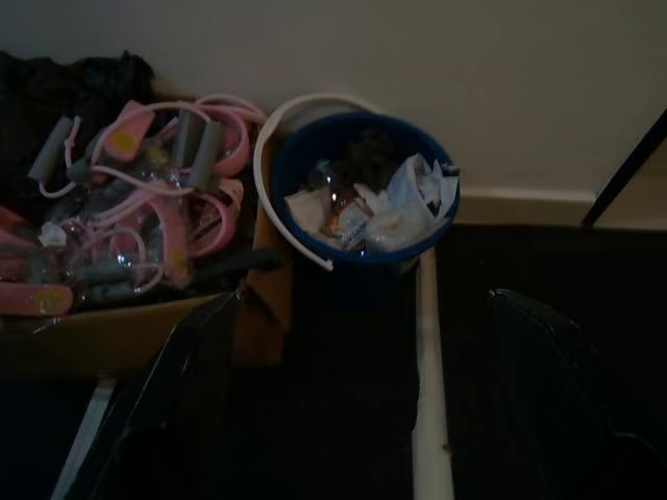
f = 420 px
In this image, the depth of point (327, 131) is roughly 0.729 m.
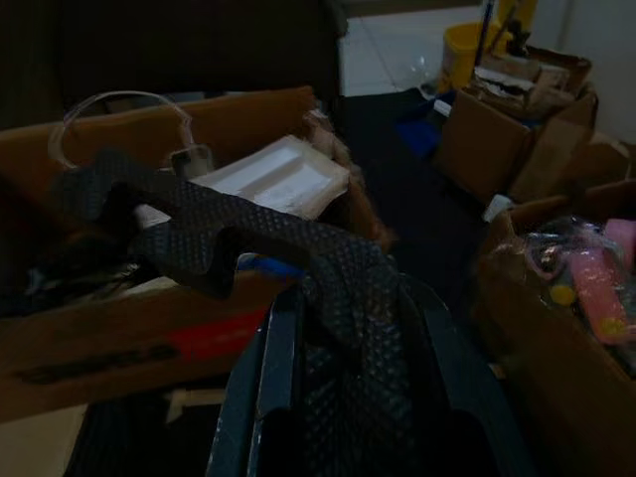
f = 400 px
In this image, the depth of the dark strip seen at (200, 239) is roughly 0.118 m.
